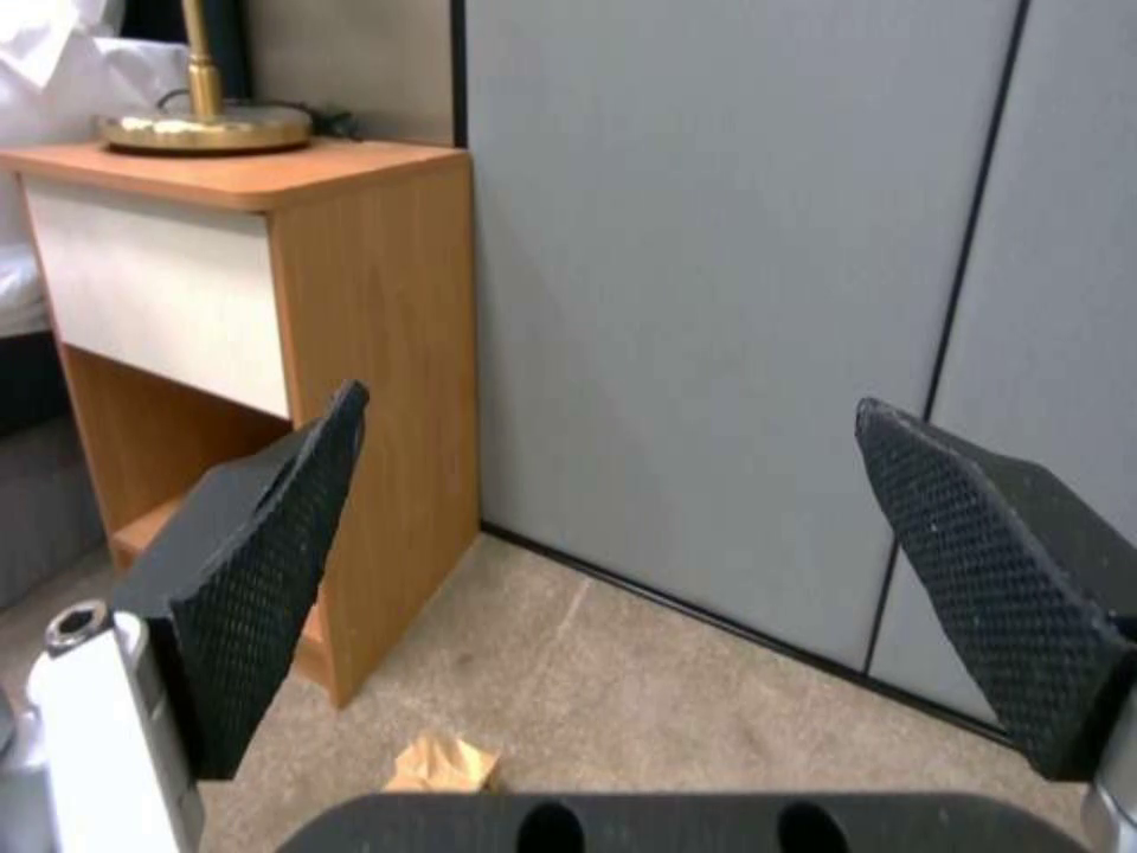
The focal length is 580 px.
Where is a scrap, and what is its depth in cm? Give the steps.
Location: (444, 764)
Edges: (394, 761), (499, 763)
Apparent span = √((499 − 394)² + (763 − 761)²) = 105 px
Physical span ≈ 9.9 cm
Distance = focal length × physical span ÷ apparent span = 580 × 9.9 ÷ 105 = 54.7 cm
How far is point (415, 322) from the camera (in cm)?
68.5
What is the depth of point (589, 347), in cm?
74.6
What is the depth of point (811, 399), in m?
0.639
